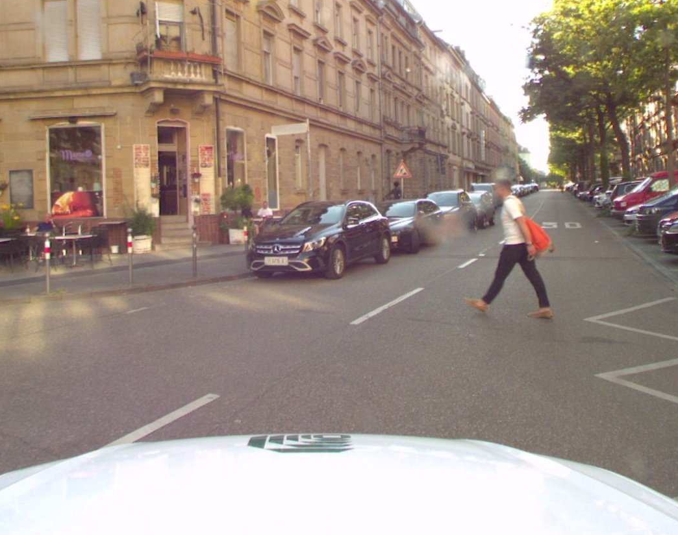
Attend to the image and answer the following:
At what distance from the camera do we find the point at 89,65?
17.3 meters

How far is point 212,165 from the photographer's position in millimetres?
18970

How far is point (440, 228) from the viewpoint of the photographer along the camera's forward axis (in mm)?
19119

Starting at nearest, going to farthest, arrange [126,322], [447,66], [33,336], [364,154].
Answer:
[33,336] < [126,322] < [364,154] < [447,66]

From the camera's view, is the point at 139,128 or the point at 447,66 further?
the point at 447,66

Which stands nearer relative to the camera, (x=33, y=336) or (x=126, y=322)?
(x=33, y=336)

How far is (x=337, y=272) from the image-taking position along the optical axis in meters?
12.2

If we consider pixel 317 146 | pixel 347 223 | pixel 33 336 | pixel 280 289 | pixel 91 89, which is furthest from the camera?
pixel 317 146

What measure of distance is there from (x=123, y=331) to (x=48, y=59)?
13283mm

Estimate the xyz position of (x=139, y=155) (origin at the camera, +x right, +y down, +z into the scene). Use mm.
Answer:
(-5849, -3216, 17648)

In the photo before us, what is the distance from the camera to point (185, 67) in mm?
17410

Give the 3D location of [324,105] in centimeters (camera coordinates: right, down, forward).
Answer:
(-79, -751, 2880)

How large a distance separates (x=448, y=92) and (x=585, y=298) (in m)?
55.6

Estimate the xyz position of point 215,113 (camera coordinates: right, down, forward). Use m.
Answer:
(-3.95, -4.80, 19.17)

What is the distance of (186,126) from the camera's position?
1867 cm

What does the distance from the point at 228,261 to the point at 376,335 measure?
871cm

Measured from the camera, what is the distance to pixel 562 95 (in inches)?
1124

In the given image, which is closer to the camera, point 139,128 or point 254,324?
point 254,324

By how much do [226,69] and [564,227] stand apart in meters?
14.4

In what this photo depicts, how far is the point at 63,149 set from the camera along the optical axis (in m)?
19.9

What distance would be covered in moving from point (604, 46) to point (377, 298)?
13.5 metres

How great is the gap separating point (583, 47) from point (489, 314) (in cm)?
1454

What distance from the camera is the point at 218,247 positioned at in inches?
720
